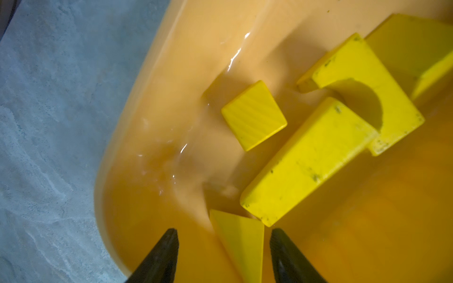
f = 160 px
[request] Any idea how wide the cube is? [centimetres] Roughly is fine. Don't use digits.
[reply] three centimetres
[request] How big is the yellow bar along its longest side? [centimetres] Roughly is fine. Don't use digits.
[reply] nine centimetres
[request] Could you work out the distance between the cube at pixel column 253, row 114 and the yellow wedge at pixel column 241, row 247? [centimetres] Roughly is fine. Don't use digits.
[reply] nine centimetres
